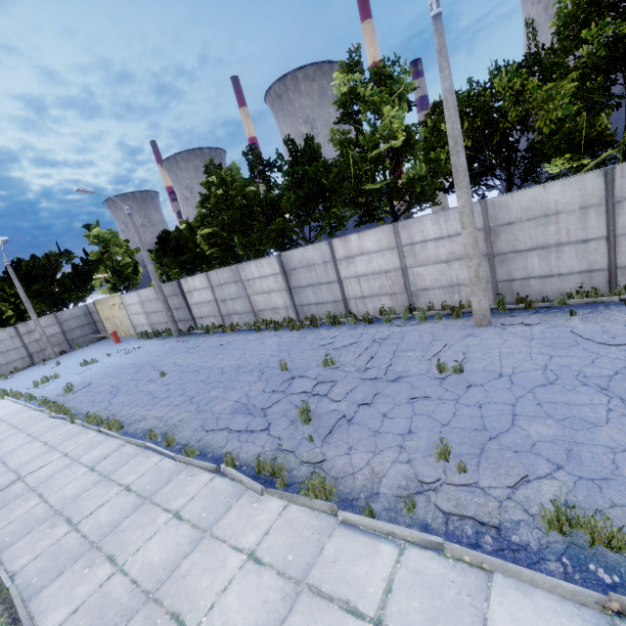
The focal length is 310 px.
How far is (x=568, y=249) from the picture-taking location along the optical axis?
31.2ft

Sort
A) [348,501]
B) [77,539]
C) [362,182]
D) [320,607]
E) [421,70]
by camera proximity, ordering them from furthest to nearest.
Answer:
[421,70] → [362,182] → [77,539] → [348,501] → [320,607]

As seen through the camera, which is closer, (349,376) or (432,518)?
(432,518)

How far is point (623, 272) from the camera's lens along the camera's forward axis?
907 centimetres

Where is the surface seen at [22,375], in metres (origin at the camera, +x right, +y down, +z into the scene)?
(-22.25, 4.77, 24.02)

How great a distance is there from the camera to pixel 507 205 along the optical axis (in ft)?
32.5

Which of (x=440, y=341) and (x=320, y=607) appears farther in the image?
(x=440, y=341)

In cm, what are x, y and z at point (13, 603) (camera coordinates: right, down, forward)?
(-465, 451, 485)

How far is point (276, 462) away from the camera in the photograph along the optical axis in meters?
6.31

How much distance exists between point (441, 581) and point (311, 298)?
12.6 m

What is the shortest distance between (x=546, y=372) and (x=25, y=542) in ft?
36.6

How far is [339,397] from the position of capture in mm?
8047

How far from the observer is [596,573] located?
130 inches

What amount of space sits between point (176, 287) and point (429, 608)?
838 inches

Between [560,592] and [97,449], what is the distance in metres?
10.5

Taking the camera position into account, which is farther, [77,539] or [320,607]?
[77,539]

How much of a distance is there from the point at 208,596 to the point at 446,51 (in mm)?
12301

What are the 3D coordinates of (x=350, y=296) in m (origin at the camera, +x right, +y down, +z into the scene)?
(1.72, -0.74, 14.31)

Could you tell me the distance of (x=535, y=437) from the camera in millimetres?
5191

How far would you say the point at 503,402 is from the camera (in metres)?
6.24

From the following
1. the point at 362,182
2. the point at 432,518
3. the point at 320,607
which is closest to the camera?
the point at 320,607

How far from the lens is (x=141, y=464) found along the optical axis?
25.1ft

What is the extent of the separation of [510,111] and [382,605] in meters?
13.8
